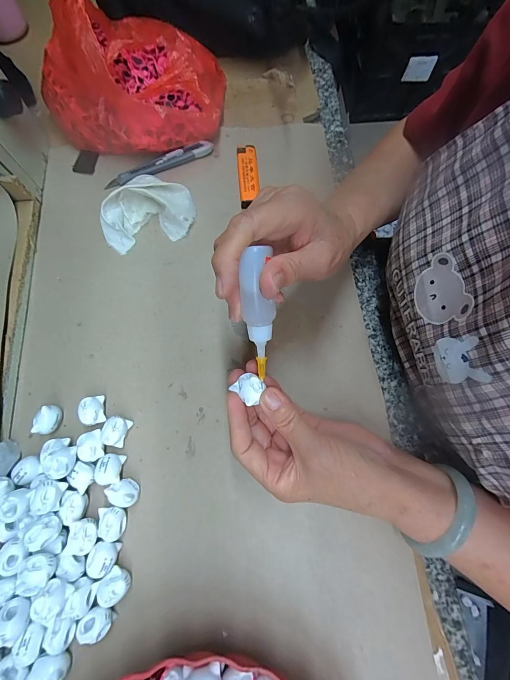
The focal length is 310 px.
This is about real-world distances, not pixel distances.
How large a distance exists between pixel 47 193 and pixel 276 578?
18.94 inches

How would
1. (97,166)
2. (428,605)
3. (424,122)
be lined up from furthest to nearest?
(97,166) → (424,122) → (428,605)

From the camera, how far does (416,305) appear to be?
24.2 centimetres

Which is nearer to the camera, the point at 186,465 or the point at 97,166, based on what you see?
the point at 186,465

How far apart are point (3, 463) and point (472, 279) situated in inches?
15.74

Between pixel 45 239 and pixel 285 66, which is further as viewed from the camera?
pixel 285 66

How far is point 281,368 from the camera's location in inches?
11.81

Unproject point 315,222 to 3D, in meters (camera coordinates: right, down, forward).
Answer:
(0.039, -0.076, 0.198)

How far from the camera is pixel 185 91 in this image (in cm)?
34.6

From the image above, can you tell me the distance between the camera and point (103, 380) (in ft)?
1.005

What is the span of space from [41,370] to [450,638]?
436mm

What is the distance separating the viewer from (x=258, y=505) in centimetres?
27.0

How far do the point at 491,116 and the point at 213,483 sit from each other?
34.4 cm

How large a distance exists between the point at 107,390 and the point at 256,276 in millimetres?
206

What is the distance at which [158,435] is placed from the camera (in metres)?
0.289

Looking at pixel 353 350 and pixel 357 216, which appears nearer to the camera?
pixel 357 216

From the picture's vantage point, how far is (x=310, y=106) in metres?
0.411

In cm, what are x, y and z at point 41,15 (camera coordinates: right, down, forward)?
(-40.4, -61.2, 58.0)

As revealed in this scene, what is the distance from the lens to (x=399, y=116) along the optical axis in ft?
4.751

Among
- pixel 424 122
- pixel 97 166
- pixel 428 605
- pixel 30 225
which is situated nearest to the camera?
pixel 428 605

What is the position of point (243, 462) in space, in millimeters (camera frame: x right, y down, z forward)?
(-8, 91, 228)

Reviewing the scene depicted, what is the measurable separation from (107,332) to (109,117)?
0.235 m

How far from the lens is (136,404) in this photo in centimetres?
29.8
